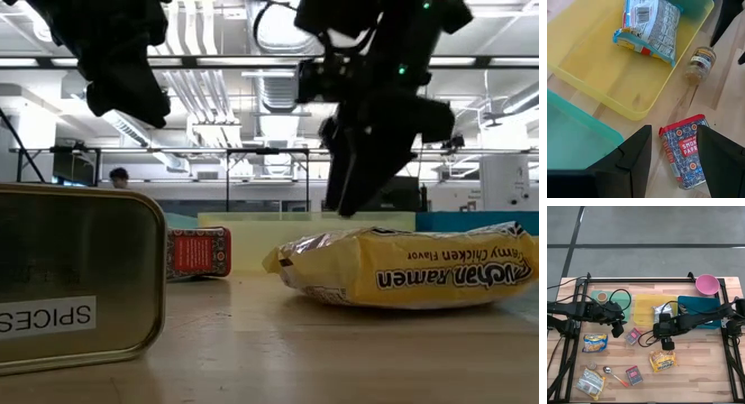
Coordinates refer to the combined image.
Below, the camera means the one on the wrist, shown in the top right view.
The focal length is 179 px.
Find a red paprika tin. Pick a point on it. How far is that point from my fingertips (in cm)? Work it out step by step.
Where the fingertips would meet: at (676, 132), depth: about 11.0 cm
Red paprika tin: at (683, 156), depth: about 22.5 cm
Forward = object depth - fingertip depth = 22.5 - 11.0 = 11.5 cm
Right of the fingertips: about 2.0 cm
Down from the fingertips: about 5.2 cm
Distance = sqrt(forward^2 + right^2 + down^2) = sqrt(11.5^2 + 2.0^2 + 5.2^2) = 12.8 cm
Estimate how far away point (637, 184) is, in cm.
6.9
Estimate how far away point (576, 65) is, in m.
0.301
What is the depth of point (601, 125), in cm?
21.9
